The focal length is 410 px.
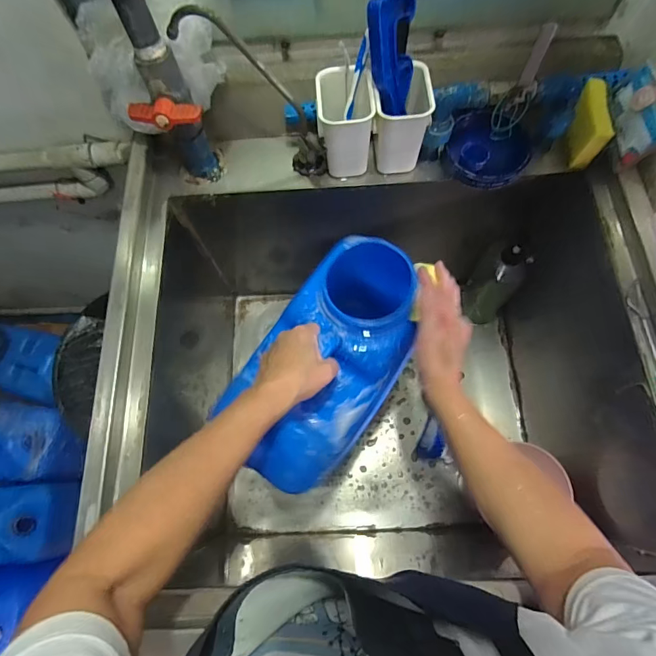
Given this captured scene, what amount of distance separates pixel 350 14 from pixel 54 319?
1419mm

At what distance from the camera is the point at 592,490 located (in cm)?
64.1

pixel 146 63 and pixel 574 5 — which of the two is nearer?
pixel 146 63

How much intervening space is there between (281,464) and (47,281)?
1211 millimetres

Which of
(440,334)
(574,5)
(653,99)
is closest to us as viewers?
(440,334)

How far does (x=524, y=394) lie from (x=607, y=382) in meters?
0.16

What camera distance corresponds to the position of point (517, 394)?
2.825 ft

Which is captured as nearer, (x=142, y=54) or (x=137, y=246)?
(x=142, y=54)

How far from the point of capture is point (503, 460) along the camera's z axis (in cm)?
40.9

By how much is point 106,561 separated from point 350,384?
306 millimetres

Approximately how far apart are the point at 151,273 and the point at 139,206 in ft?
0.31

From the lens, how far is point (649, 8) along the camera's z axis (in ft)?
1.71

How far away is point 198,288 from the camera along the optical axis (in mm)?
914

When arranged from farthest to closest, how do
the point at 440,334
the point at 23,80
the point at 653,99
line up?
the point at 23,80 → the point at 653,99 → the point at 440,334

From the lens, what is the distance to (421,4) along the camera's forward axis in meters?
0.68

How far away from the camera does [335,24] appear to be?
55.4 cm

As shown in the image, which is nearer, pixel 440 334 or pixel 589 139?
pixel 440 334

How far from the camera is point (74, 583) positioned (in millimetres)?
275

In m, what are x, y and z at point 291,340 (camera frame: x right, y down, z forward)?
(-0.039, 0.014, 0.443)

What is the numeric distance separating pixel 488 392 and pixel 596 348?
8.43 inches

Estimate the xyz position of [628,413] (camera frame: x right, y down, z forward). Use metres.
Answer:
(0.384, 0.110, 0.524)

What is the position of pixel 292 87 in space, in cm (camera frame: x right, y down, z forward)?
(-5.0, -33.7, 57.4)

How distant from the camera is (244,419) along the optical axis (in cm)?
38.4
